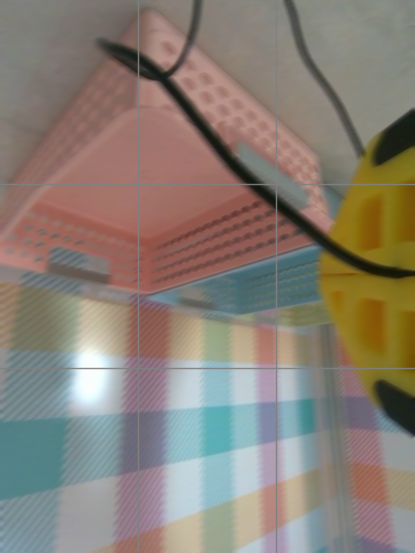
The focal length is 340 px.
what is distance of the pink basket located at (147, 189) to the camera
Somewhere near 370 mm.

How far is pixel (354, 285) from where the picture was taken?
About 71 mm.

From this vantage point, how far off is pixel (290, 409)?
Roughly 857 mm.

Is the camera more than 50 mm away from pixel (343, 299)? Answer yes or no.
Yes.

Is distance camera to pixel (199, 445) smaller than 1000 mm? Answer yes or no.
Yes.

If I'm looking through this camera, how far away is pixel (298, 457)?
842 mm.

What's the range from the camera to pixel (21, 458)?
I'd estimate 424 mm.

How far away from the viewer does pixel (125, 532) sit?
That's 499 mm.

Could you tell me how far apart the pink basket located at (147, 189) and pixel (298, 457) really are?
roughly 775 mm

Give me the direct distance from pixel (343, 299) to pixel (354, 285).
roughly 6 mm

